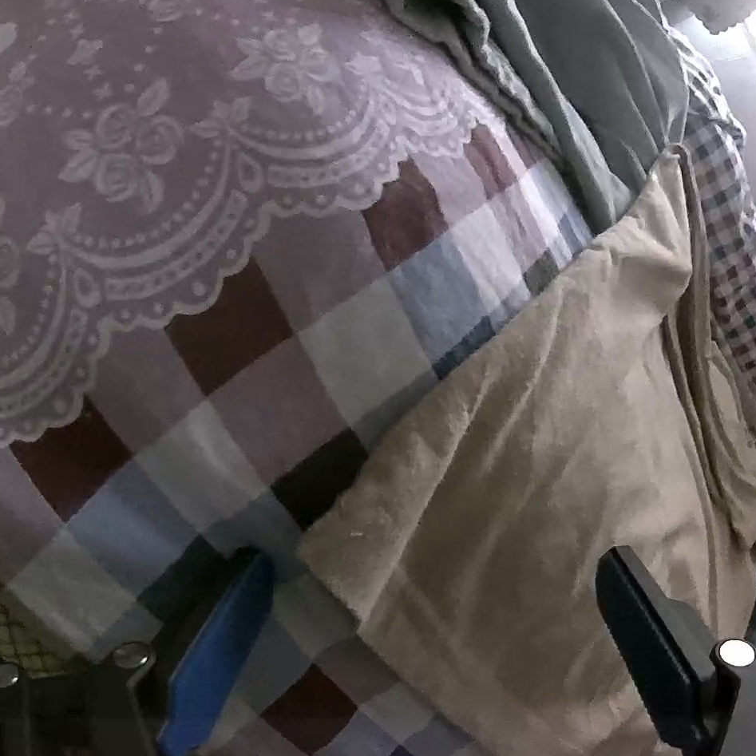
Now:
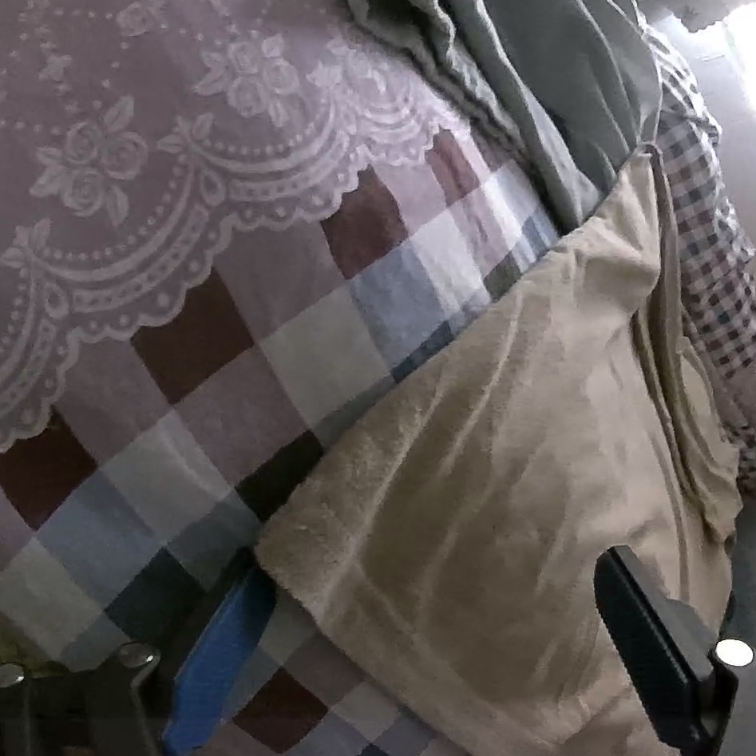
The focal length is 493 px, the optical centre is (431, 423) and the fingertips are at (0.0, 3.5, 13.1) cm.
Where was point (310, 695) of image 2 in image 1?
[343, 696]
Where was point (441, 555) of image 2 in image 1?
[481, 557]
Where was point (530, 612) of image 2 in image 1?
[567, 615]
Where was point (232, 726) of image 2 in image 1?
[263, 727]
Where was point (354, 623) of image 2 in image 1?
[394, 627]
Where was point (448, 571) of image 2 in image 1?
[488, 573]
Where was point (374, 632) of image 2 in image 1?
[412, 636]
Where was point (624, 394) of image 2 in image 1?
[659, 396]
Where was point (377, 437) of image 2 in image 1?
[427, 437]
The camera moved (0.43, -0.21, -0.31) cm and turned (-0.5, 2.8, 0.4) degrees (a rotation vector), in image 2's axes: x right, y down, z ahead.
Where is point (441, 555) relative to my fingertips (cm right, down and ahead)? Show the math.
Match in image 1: (481, 557)
Lens distortion: small
Corrected for the turn = (481, 557) rotated by (0.5, -2.8, -0.4) degrees = (458, 552)
Disparity in x = 458 - 441 = 17 px
Pixels from centre = 458 - 431 = 27 px
Depth = (focal length · move right - pixels from centre · move ahead) / disparity = (493 · 0.43 - 27 · (-0.31)) / 17 = (211.99 - (-8.37)) / 17 = 220.36 / 17 = 13.0 cm
Right of the camera = (x - centre x) · depth / focal length = (441 - 431) · 13.0 / 493 = 0.3 cm
Down from the camera = (y - centre y) · depth / focal length = (555 - 423) · 13.0 / 493 = 3.5 cm
From the fingertips = (right, down, depth) - fingertips = (0.3, 3.5, 13.0) - (0.0, 3.5, 13.1) = (0.3, 0.0, -0.1) cm
If I closed now, would that point be between the fingertips? yes
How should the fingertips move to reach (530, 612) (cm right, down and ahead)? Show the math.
Match in image 1: (567, 615)
Lens distortion: too large to triangulate
Estimated depth ≈ 15.8 cm
Right of the camera ≈ 3.4 cm
Down from the camera ≈ 6.5 cm
From the fingertips = (right, down, depth) - fingertips = (3.4, 6.5, 15.8) - (0.0, 3.5, 13.1) = (3.4, 3.0, 2.7) cm
If I closed now, would that point be between the fingertips? no
